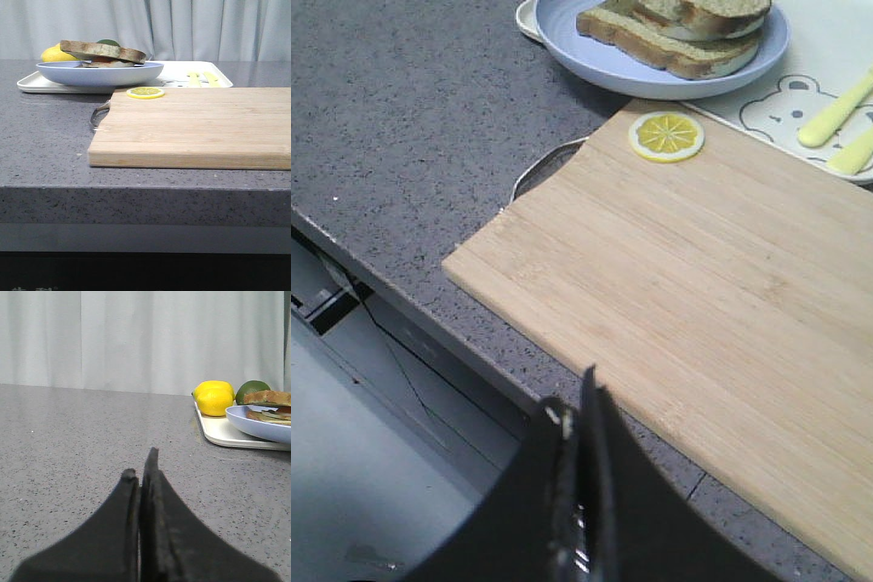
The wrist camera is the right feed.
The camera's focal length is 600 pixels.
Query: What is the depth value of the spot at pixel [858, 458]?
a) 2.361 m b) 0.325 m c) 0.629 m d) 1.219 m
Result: b
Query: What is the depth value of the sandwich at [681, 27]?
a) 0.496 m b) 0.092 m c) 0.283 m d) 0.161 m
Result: a
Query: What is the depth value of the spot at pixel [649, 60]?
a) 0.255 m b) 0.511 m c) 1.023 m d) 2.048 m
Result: b
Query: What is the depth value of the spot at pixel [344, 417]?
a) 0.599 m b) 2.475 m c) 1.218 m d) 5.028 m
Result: c
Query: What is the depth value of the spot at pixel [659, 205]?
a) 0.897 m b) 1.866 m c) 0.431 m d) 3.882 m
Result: c
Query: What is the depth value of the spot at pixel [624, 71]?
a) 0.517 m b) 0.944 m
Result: a
